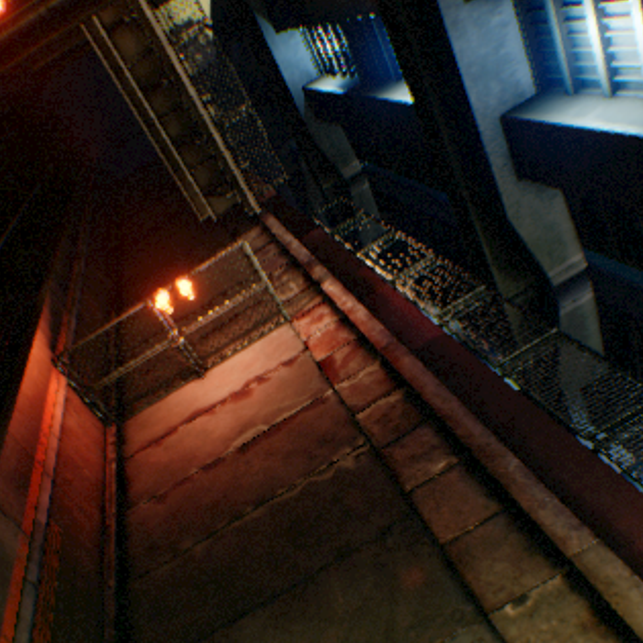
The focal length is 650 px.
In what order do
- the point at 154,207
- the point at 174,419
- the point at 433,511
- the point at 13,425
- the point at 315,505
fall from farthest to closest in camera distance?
the point at 154,207, the point at 174,419, the point at 13,425, the point at 315,505, the point at 433,511

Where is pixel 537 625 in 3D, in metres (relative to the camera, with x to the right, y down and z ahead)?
(2.23, 3.13, 6.25)

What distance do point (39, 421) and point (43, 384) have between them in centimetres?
146

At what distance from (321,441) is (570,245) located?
16635 mm

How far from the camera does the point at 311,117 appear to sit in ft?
153

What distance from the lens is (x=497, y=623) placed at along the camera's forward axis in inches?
255

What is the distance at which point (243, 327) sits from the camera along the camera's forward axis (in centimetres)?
1660

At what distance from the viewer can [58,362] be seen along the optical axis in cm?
1454

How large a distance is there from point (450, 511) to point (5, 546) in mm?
5844

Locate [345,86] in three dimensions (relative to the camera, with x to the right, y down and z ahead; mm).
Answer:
(1303, -12182, 38845)

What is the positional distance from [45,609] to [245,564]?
9.07 feet

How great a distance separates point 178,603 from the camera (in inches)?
357

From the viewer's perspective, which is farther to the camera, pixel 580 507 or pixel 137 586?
pixel 137 586

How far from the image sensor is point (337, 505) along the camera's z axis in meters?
9.32

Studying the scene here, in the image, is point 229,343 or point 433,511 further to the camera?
point 229,343

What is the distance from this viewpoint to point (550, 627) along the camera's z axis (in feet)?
20.2

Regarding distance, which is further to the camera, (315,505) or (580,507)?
(315,505)

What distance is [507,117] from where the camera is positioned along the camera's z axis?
71.4 ft

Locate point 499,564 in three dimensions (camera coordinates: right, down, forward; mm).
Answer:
(2044, 2806, 7117)

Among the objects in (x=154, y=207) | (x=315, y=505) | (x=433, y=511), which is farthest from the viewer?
(x=154, y=207)

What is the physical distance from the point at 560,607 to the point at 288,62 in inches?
1705

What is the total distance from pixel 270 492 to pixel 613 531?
5285 mm

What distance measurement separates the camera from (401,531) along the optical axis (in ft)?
27.1
